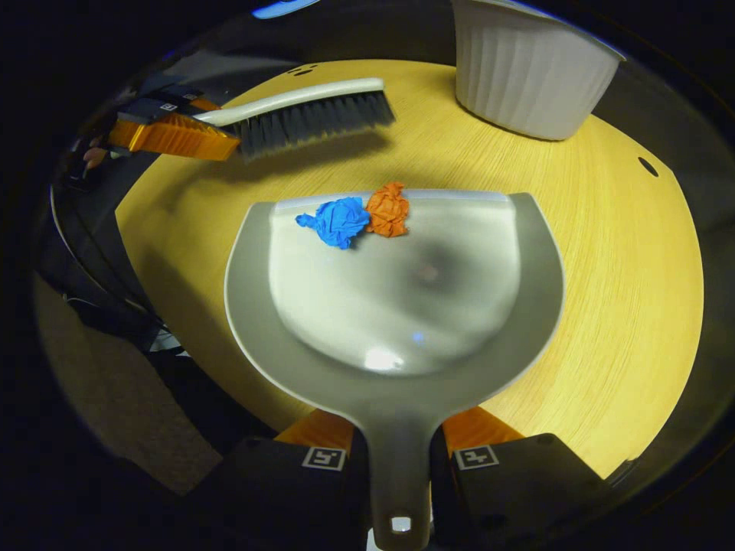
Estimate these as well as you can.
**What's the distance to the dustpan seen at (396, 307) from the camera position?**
Maybe 16.3 cm.

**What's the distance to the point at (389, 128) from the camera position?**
Maybe 24.1 cm.

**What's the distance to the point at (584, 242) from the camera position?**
Maybe 15.1 cm.

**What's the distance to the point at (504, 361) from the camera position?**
Maybe 11.3 cm.

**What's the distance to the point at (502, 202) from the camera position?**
Maybe 16.0 cm.

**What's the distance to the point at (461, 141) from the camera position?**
Maybe 21.5 cm.

